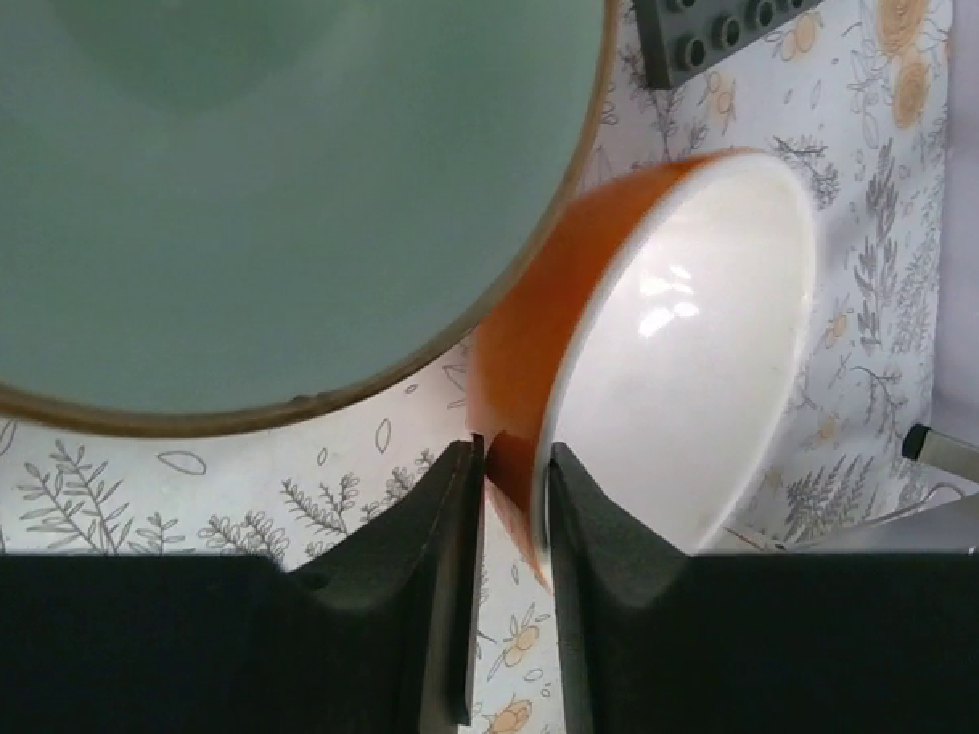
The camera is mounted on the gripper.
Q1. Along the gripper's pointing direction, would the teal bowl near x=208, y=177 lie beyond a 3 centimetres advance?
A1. no

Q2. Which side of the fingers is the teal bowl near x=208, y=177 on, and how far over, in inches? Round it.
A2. left 2 inches

